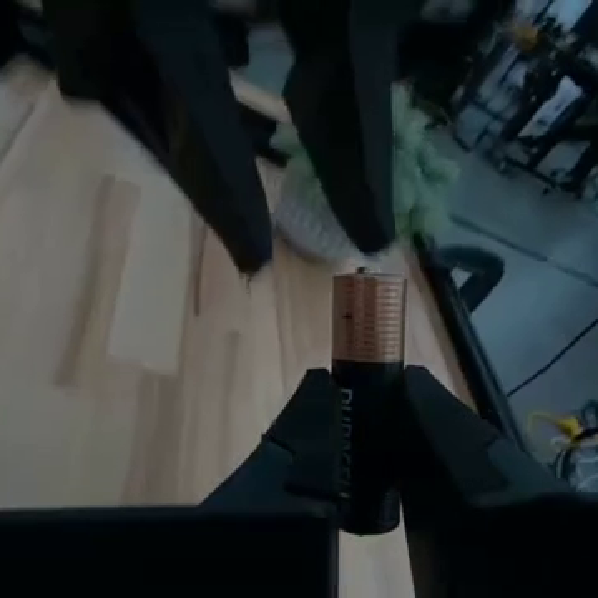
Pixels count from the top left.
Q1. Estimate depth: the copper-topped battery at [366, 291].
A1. 10.0 cm.

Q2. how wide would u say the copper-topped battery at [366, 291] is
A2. 1.3 cm.

